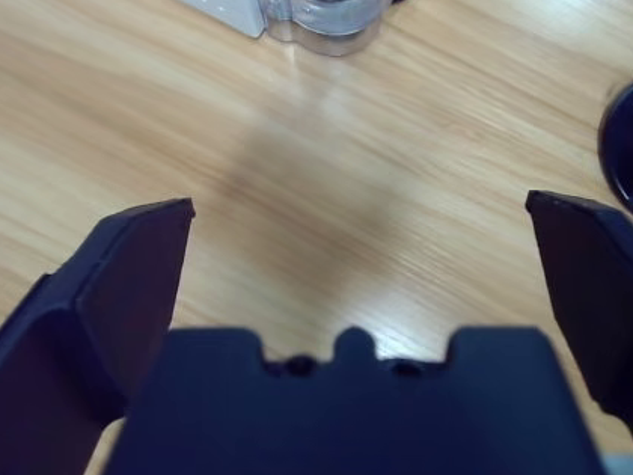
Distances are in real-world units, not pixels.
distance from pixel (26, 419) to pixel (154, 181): 0.232 m
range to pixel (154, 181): 0.285 m
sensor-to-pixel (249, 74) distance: 0.290 m
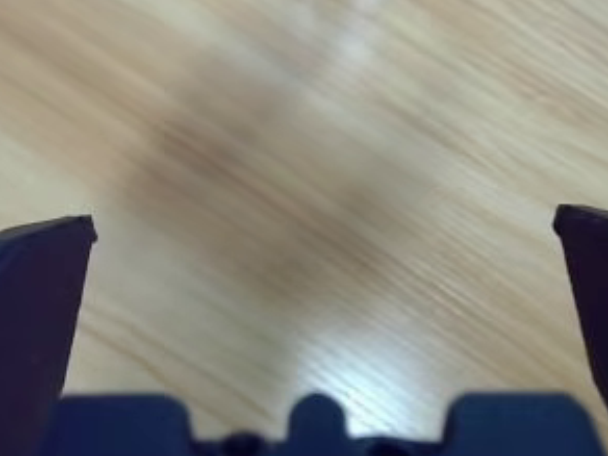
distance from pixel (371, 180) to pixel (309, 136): 0.033 m
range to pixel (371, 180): 0.265 m
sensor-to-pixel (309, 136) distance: 0.266 m
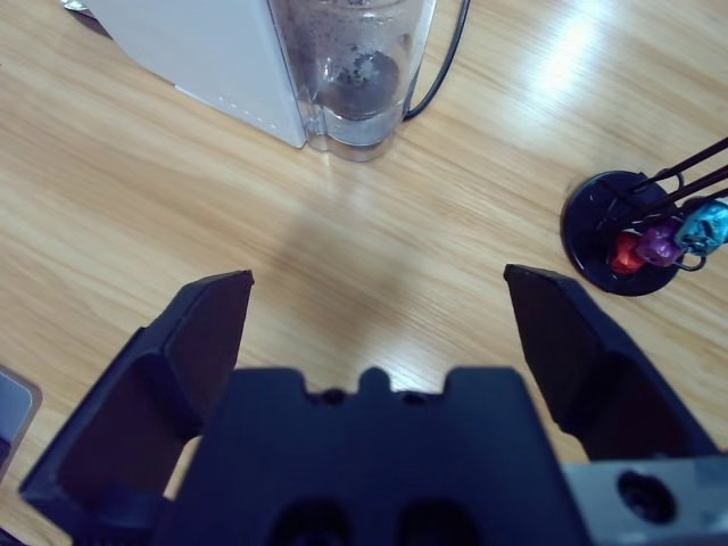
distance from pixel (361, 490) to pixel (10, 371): 0.359 m
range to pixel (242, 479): 0.044 m
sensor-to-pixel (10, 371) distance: 0.256 m
